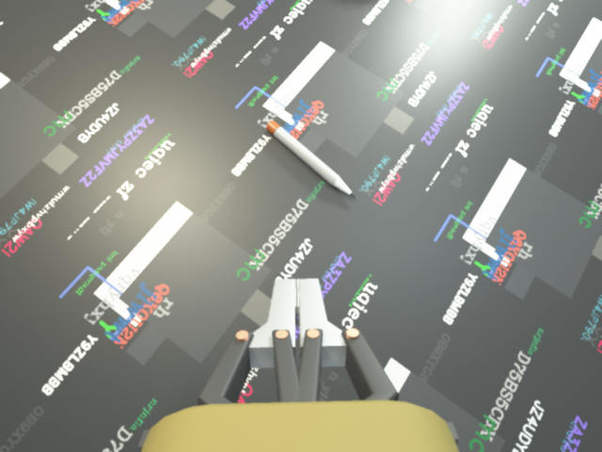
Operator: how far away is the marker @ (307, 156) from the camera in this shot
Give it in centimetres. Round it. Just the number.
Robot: 37
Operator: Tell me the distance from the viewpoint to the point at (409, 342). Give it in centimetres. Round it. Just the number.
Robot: 34
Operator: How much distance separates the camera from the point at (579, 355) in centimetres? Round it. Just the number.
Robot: 34
